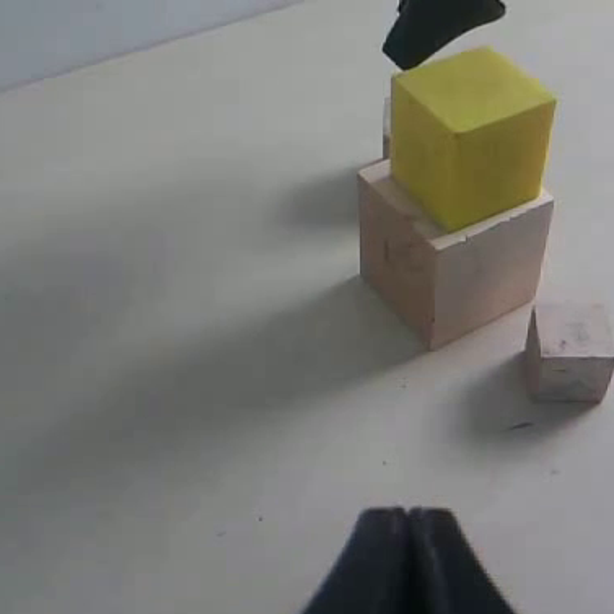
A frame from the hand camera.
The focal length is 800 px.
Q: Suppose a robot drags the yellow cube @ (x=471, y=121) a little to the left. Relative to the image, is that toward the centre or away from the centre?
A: toward the centre
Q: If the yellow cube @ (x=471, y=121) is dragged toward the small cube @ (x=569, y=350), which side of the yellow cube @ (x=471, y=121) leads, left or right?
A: right
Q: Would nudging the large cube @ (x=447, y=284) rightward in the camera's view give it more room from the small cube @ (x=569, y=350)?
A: no
